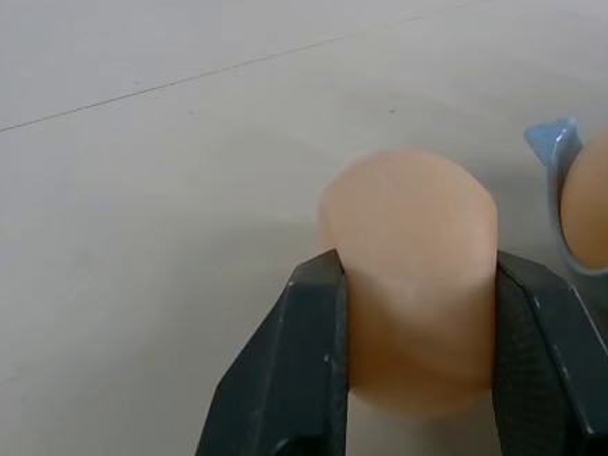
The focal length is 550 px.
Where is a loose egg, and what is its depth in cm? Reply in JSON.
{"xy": [409, 275], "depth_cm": 8.6}
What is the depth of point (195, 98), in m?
0.17
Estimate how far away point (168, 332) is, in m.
0.11
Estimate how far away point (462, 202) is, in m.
0.10
